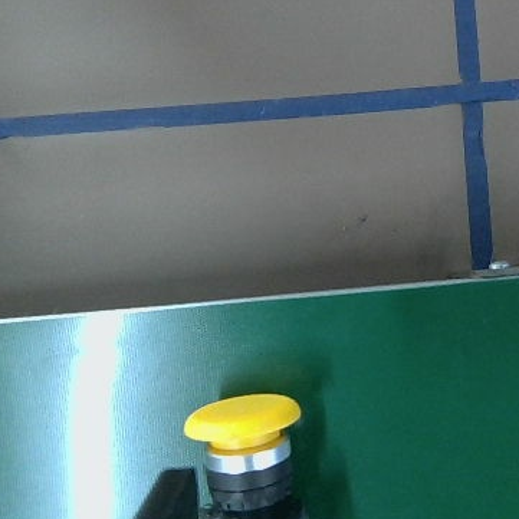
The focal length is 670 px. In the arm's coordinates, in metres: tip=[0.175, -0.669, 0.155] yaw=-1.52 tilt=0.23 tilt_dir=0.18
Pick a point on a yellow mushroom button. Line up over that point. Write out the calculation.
Yellow mushroom button: at (237, 423)
Spot straight below the gripper: (389, 425)
Offset right in the picture ~ -0.052 m
Offset up in the picture ~ 0.005 m
Picture right, in the arm's axes = (cos(yaw), sin(yaw)) = (cos(-1.52), sin(-1.52)) = (0.051, -0.999)
Picture up, in the arm's axes = (-sin(yaw), cos(yaw)) = (0.999, 0.051)
Move = offset right * picture right + offset up * picture up = -0.052 * (0.051, -0.999) + 0.005 * (0.999, 0.051) = (0.002, 0.052) m
Target = tip + move = (0.175, -0.669) + (0.002, 0.052) = (0.177, -0.617) m
Distance to move = sqrt(0.002**2 + 0.052**2) = 0.052 m
Already lined up (within 0.02 m)? 0.052 >= 0.02, so no
